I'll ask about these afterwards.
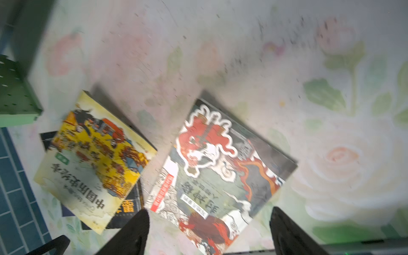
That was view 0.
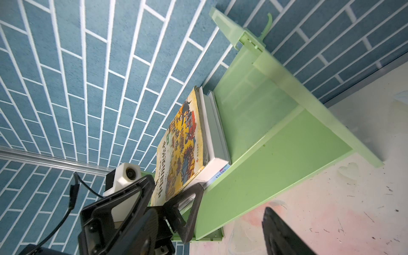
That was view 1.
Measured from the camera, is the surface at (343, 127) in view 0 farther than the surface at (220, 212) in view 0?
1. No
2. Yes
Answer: 1
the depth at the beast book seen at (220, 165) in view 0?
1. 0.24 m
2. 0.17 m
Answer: 1
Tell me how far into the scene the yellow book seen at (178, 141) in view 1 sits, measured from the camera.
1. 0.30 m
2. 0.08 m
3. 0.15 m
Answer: 1
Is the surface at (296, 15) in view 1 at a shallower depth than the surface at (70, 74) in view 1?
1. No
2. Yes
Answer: 2
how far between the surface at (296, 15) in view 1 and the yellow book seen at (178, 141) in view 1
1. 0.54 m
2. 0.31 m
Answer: 2
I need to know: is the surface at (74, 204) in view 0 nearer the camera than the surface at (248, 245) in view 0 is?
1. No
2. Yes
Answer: 1
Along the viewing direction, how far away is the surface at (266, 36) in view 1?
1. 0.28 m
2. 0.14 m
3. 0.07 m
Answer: 1
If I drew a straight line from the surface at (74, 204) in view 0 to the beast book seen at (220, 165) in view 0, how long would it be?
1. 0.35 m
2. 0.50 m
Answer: 1
